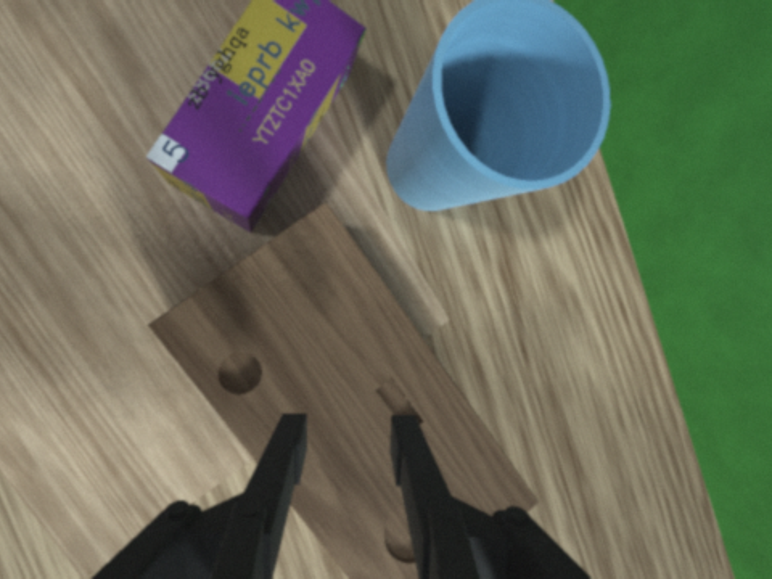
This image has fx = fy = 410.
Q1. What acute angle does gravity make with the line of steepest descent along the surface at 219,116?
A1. 90°.

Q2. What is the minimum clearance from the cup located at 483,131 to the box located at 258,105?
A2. 3.3 cm.

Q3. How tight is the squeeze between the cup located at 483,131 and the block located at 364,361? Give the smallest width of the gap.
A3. 4.1 cm.

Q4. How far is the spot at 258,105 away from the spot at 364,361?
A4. 11.4 cm.

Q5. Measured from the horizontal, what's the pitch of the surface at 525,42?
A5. 83°.

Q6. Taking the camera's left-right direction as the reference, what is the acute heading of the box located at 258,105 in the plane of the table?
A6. 60°.

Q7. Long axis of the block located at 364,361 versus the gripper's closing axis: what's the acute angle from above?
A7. 53°.

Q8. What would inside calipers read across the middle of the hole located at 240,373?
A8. 1.7 cm.

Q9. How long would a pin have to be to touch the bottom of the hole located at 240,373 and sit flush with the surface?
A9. 0.5 cm.

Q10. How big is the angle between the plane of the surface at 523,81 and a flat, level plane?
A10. 83°.

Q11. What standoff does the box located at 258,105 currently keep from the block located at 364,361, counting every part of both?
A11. 1.3 cm.

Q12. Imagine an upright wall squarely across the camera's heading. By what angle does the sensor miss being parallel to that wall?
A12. 73°.

